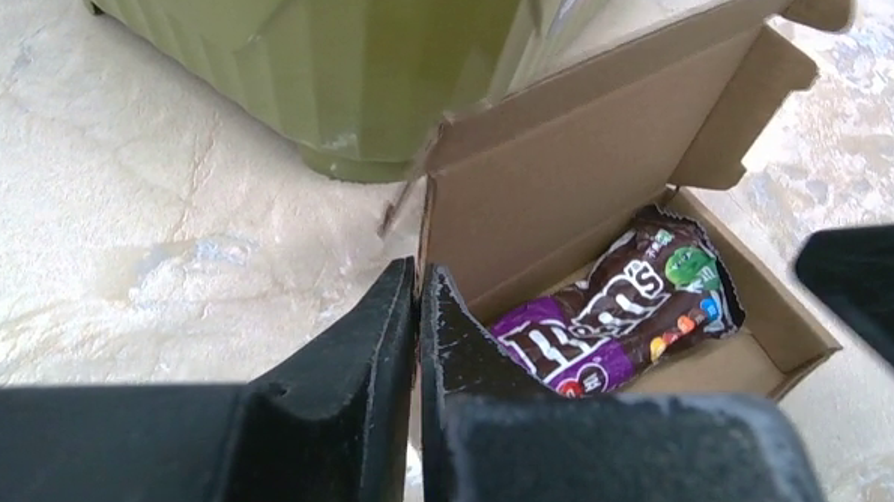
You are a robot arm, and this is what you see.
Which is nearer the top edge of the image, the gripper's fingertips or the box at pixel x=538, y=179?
the box at pixel x=538, y=179
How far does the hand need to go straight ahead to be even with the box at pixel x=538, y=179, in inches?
0.8in
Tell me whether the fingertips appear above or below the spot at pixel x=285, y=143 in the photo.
below
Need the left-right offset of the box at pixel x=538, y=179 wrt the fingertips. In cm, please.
right: 3.1cm
